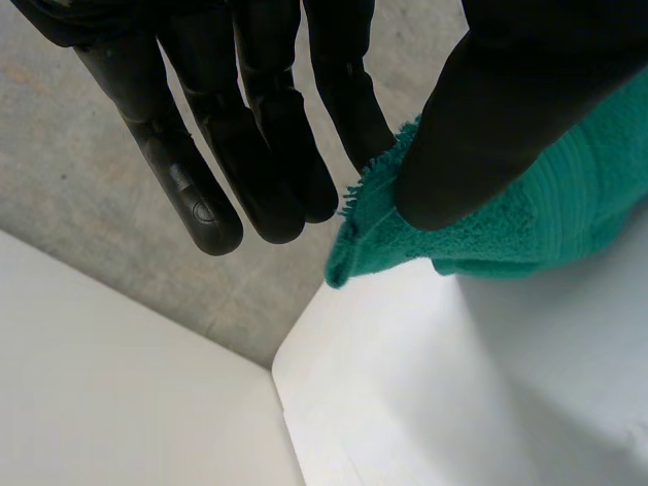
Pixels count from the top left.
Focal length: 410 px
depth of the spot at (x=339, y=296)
27.6 inches, roughly.

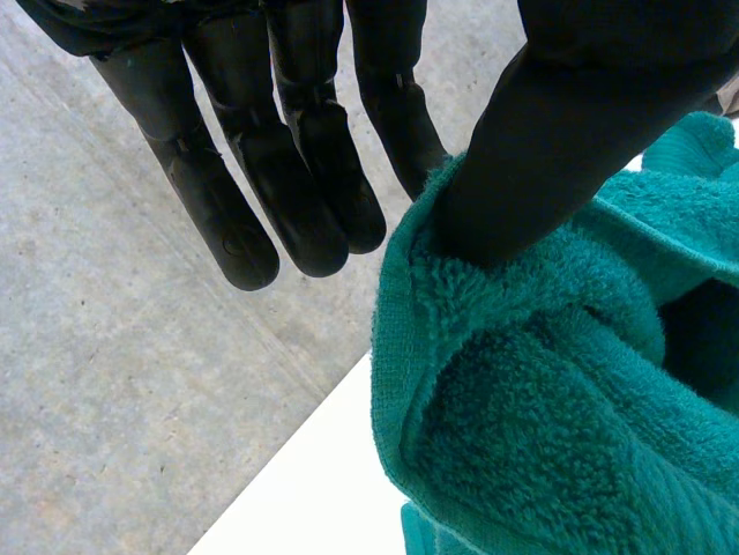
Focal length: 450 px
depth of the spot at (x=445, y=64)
34.3 inches, roughly.

